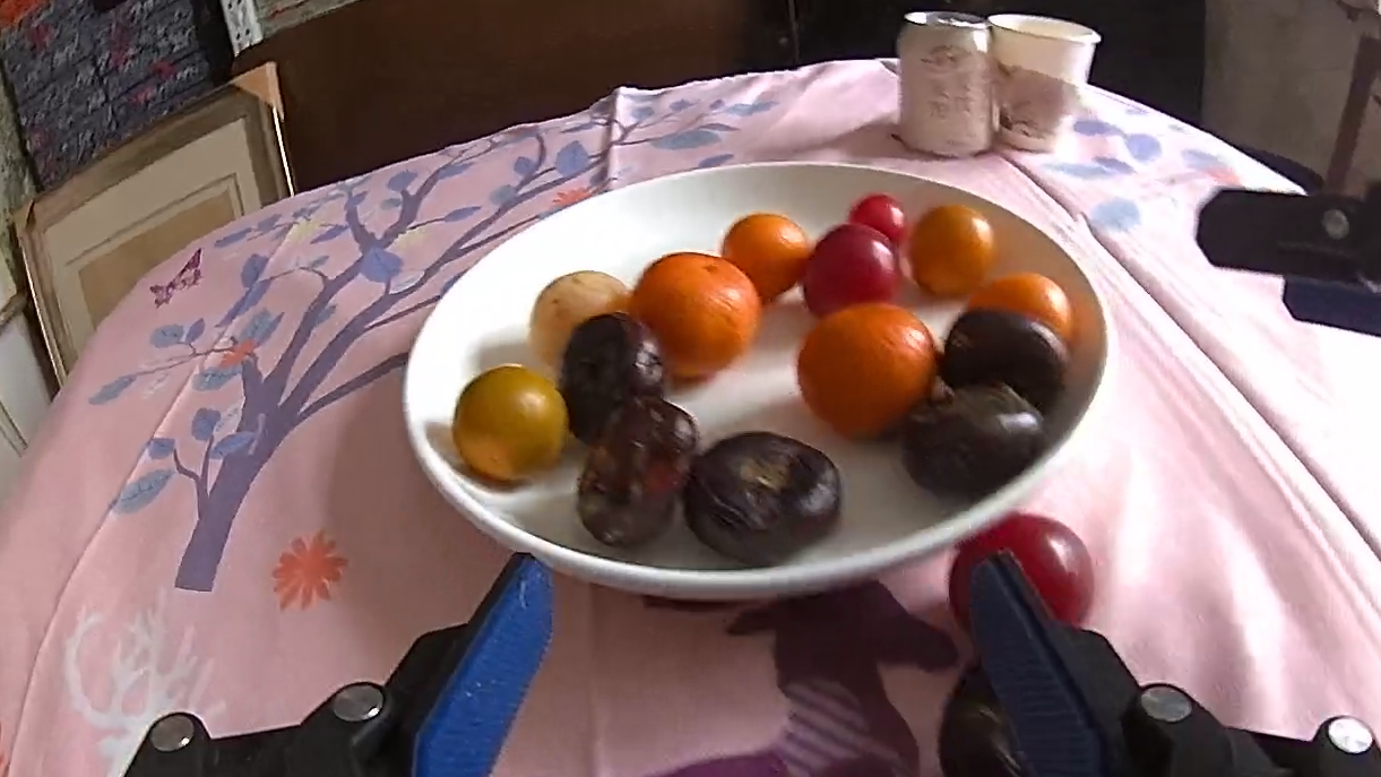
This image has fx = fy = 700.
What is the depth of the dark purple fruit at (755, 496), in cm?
18.3
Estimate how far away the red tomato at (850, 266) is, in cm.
26.7
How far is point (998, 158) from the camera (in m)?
0.42
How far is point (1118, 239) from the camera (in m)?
0.33
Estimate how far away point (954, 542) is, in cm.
15.6
